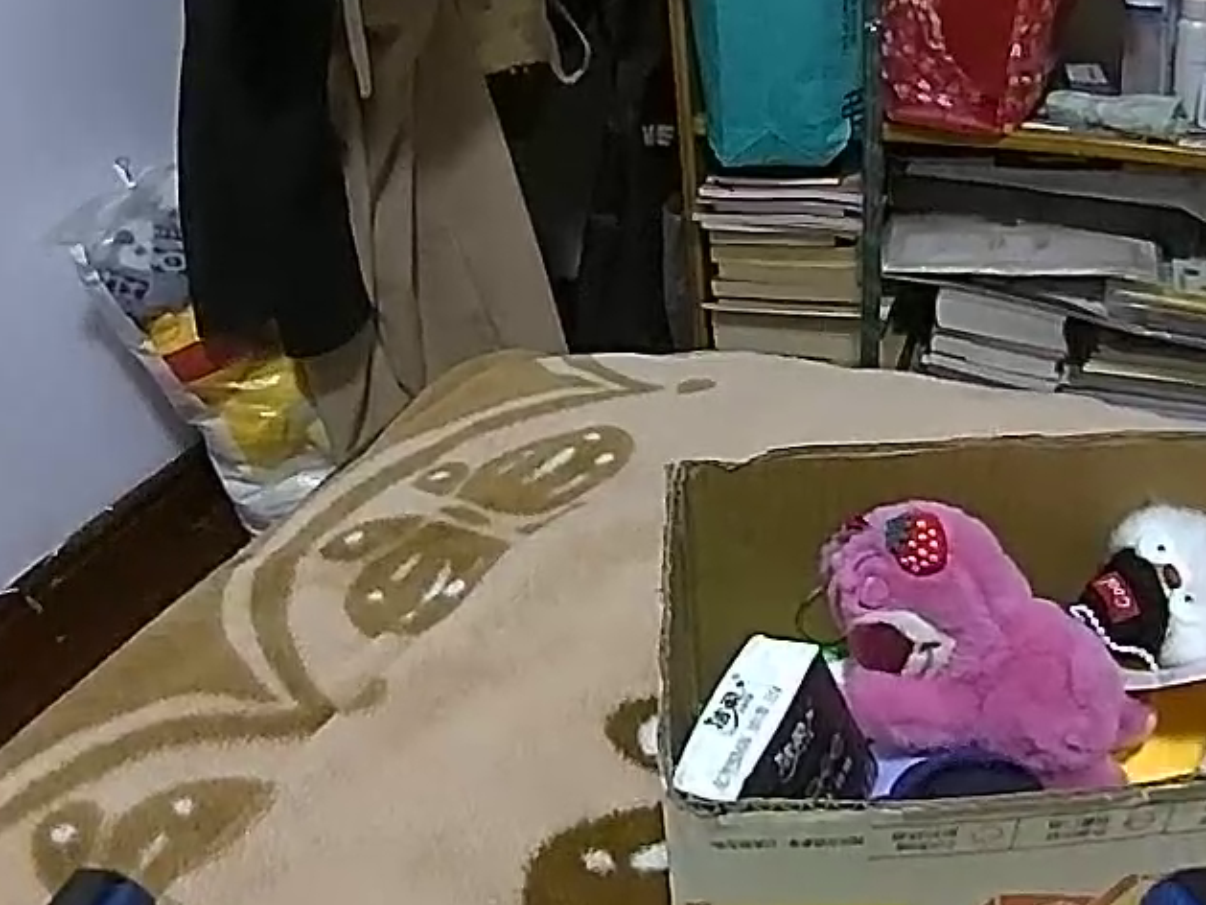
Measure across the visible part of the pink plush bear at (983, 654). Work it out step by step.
True span ≈ 6.1 cm
Endpoints: (888, 750), (1040, 598)
Apparent span = sqrt((1040 - 888)^2 + (750 - 598)^2) = 215 px
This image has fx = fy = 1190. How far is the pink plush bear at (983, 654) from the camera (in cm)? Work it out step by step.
Distance from the camera = focal length * true span / apparent span = 1190 * 6.1 / 215 = 33.8 cm
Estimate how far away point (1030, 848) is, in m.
0.275
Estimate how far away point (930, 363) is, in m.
1.288
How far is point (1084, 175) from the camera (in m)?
1.164
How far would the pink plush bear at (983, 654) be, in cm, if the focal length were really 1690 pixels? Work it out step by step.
Distance from the camera = focal length * true span / apparent span = 1690 * 6.1 / 215 = 47.9 cm
